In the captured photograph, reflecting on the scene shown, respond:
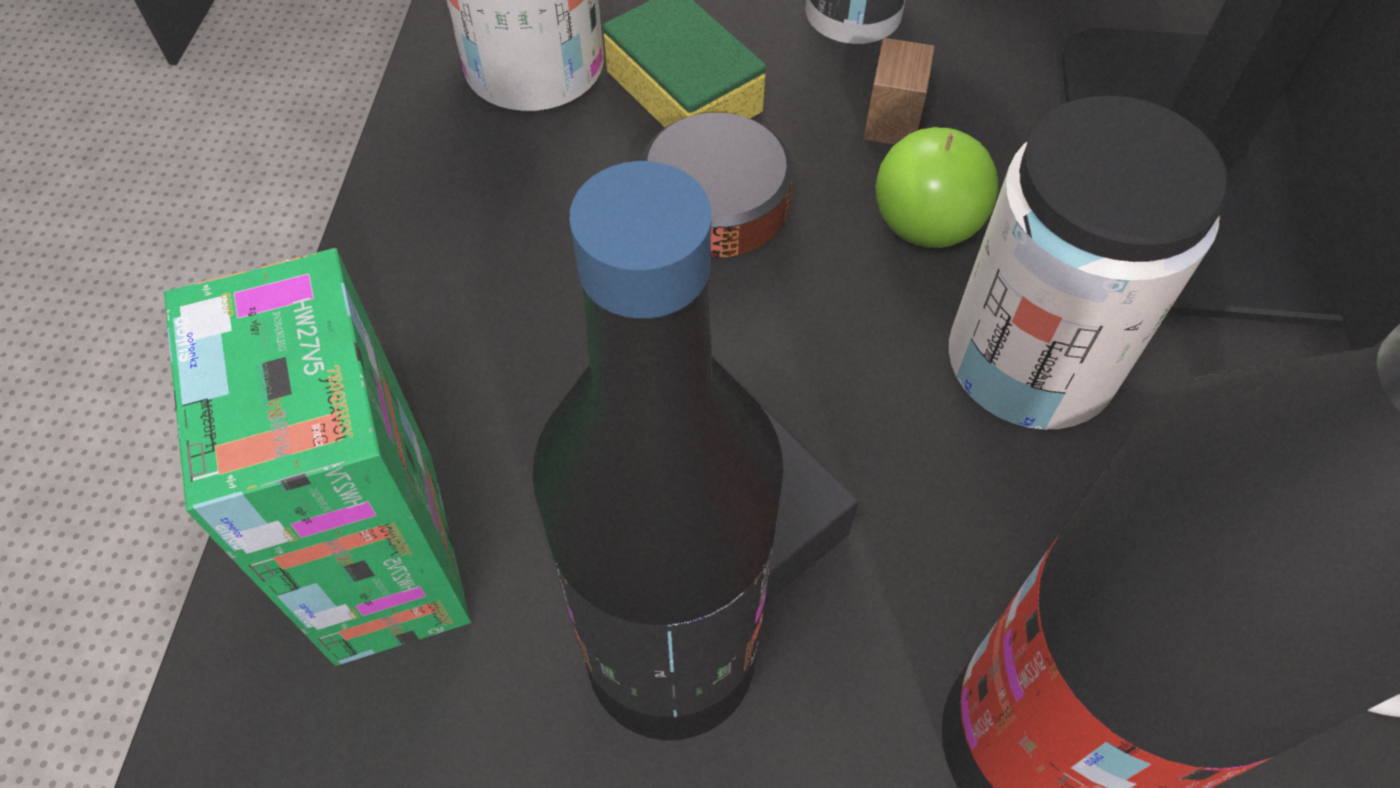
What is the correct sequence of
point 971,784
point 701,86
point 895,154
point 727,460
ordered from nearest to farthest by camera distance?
1. point 727,460
2. point 971,784
3. point 895,154
4. point 701,86

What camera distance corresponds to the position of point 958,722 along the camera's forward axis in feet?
1.427

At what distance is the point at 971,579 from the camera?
0.502m

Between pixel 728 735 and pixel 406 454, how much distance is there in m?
0.183

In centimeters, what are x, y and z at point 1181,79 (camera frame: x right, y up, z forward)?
(29.8, 19.4, 66.1)

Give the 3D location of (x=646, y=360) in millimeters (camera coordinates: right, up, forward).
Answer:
(-12, 8, 247)

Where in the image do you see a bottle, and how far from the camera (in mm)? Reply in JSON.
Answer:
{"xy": [657, 467], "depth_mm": 280}

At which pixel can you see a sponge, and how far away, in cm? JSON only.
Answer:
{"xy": [682, 62], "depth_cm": 62.9}

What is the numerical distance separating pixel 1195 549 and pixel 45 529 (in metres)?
1.545

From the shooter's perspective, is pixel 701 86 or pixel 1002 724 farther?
pixel 701 86

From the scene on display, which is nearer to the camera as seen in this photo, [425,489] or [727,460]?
[727,460]

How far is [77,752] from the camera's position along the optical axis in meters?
1.277

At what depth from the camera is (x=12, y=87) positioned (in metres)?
1.857

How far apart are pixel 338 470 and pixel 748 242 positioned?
301 mm

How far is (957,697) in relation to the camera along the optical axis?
0.442 m

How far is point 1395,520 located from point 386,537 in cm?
31.5

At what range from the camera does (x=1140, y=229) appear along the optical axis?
1.377 ft

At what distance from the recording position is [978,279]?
1.649ft

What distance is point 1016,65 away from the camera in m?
0.682
